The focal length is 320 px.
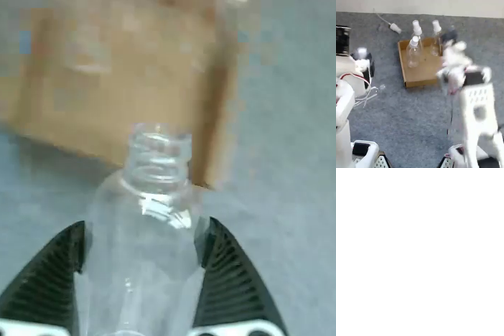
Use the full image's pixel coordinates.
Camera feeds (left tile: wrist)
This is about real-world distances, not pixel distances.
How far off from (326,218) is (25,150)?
0.255 metres

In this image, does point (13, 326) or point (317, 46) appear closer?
point (13, 326)

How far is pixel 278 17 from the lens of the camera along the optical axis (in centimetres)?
29.3

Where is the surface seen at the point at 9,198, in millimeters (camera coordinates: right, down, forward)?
(-120, 23, 241)

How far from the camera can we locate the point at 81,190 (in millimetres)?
251

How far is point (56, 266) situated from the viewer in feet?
0.311

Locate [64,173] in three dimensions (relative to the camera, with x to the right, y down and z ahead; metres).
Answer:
(-0.081, 0.004, 0.250)

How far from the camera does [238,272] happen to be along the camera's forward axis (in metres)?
0.096

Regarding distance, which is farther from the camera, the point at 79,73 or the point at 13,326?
the point at 79,73

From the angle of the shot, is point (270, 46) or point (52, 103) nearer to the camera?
point (52, 103)

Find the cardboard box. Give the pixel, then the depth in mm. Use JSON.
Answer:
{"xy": [125, 90], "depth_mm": 262}

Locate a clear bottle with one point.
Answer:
(144, 241)

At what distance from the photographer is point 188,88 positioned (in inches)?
10.71

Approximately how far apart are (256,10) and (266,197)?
0.163m

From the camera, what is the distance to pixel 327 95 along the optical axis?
0.973 ft

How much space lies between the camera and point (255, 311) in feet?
0.271

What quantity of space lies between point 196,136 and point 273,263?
12.2 centimetres

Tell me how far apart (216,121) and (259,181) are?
0.239 ft

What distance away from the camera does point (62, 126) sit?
0.251 meters
